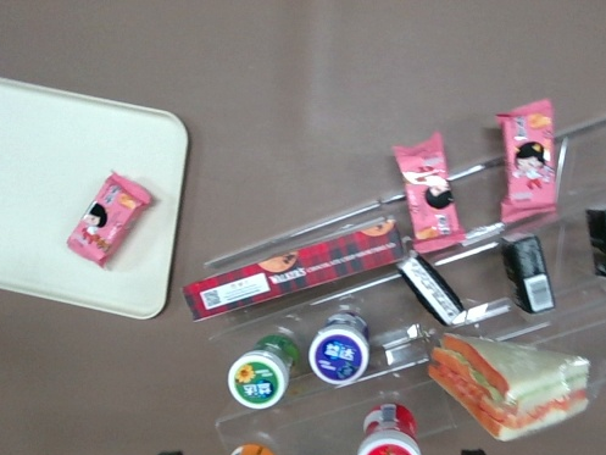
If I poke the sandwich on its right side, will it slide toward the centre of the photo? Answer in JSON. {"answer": "yes"}
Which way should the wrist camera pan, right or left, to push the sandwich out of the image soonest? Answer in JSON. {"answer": "left"}
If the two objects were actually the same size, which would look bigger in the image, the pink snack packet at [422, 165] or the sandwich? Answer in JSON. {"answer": "the sandwich"}
